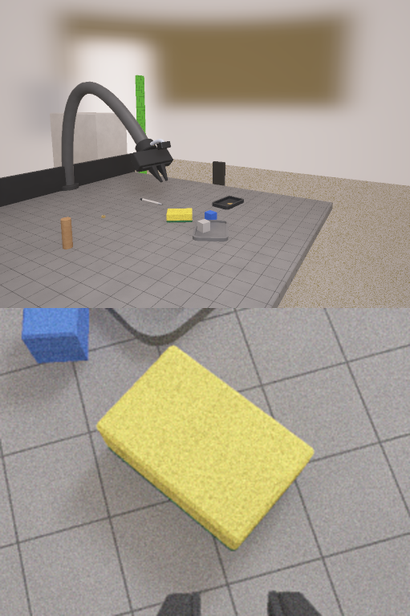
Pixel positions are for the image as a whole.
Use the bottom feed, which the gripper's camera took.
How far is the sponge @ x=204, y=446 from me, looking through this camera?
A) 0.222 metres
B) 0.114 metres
A
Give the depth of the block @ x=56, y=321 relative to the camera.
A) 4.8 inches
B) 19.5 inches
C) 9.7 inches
C
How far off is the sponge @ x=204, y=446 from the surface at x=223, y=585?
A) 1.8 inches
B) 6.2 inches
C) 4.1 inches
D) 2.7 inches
D
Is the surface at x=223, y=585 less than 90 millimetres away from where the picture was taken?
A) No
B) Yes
A
